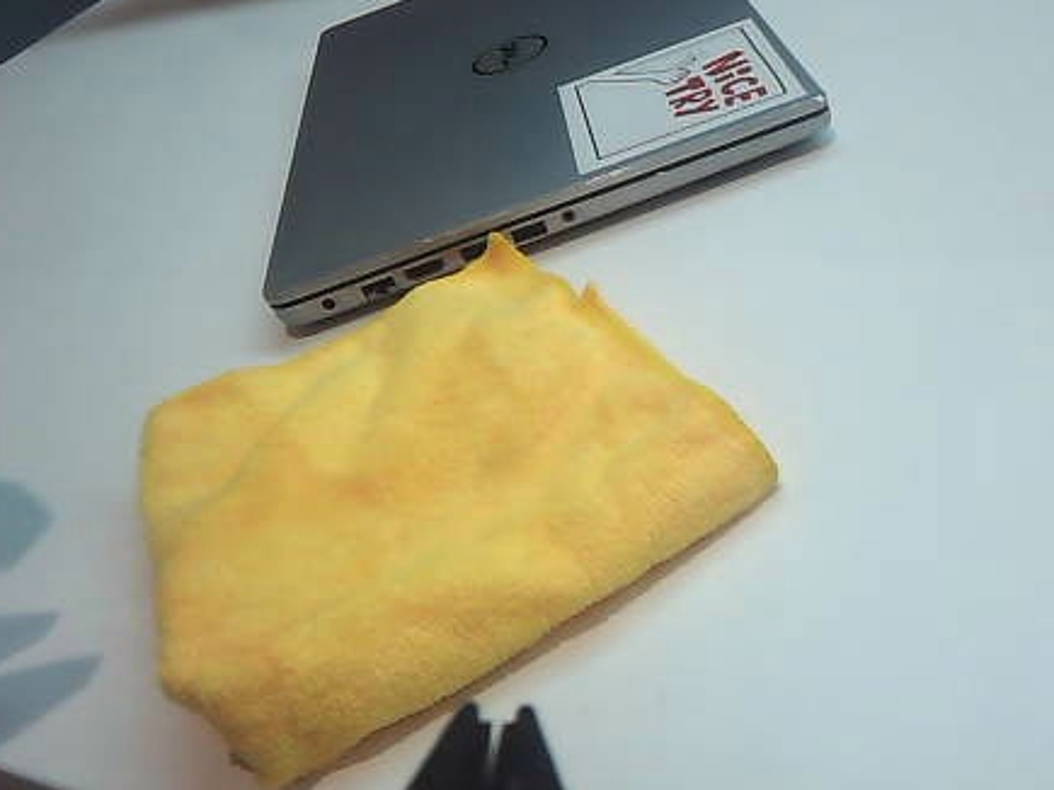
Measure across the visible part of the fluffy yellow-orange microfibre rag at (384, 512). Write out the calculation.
Physical size ≈ 14.9 cm
Opposite edges: (159, 633), (670, 359)
Size in the image = √((670 - 159)² + (633 - 359)²) = 580 px
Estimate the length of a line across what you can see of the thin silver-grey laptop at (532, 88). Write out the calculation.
Physical size ≈ 22.9 cm
Opposite edges: (285, 185), (750, 4)
Size in the image = √((750 - 285)² + (185 - 4)²) = 499 px
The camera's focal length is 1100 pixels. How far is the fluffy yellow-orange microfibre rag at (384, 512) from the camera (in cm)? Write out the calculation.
Depth = focal length × physical size / size in the image = 1100 × 14.9 / 580 = 28.3 cm
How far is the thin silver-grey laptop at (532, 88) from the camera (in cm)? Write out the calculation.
Depth = focal length × physical size / size in the image = 1100 × 22.9 / 499 = 50.5 cm
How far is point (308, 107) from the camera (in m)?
0.585
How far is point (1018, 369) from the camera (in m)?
0.294
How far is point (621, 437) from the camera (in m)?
0.294
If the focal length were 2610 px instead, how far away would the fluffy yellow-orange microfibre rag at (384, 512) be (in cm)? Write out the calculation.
Depth = focal length × physical size / size in the image = 2610 × 14.9 / 580 = 67.0 cm
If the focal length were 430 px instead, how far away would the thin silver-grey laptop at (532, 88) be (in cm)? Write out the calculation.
Depth = focal length × physical size / size in the image = 430 × 22.9 / 499 = 19.7 cm
